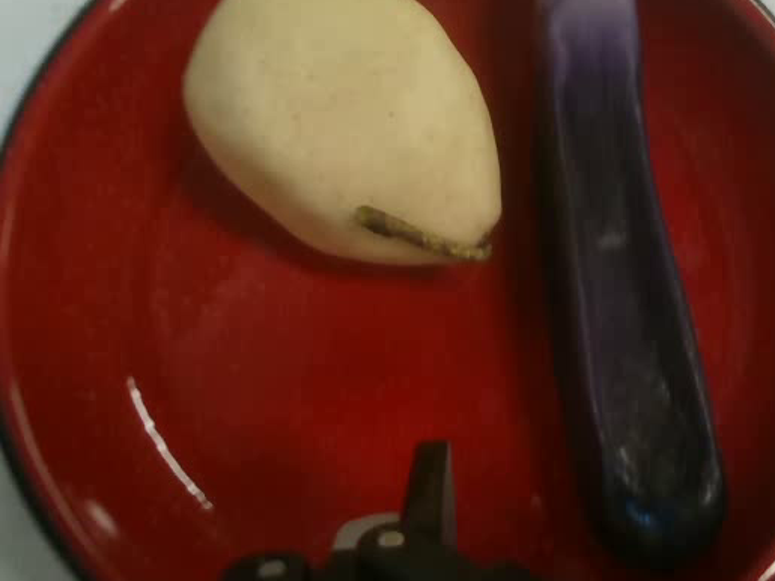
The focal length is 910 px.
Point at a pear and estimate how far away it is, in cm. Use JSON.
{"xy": [348, 110], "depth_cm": 22.9}
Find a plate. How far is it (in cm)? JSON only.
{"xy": [92, 396], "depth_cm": 25.0}
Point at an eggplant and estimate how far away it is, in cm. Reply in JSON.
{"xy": [625, 321], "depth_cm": 25.7}
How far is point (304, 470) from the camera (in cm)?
26.8
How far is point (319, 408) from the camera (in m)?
0.273
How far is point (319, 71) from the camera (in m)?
0.229
